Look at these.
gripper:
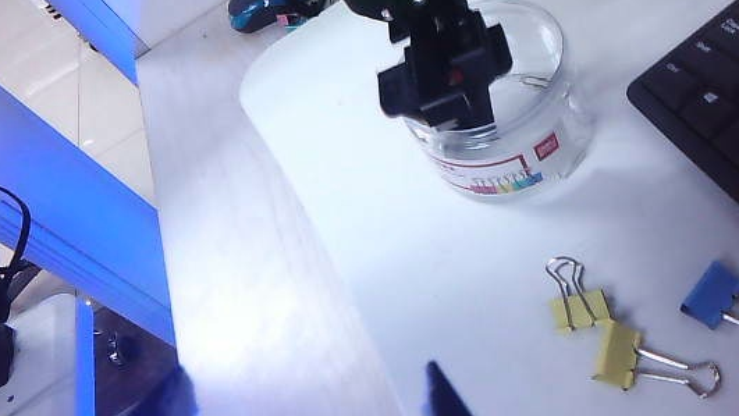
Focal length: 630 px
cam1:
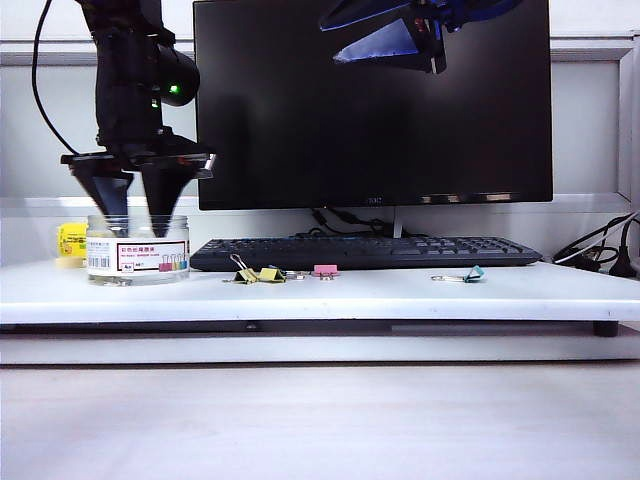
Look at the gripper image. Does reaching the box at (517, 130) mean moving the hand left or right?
right
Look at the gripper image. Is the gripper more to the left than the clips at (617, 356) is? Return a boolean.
True
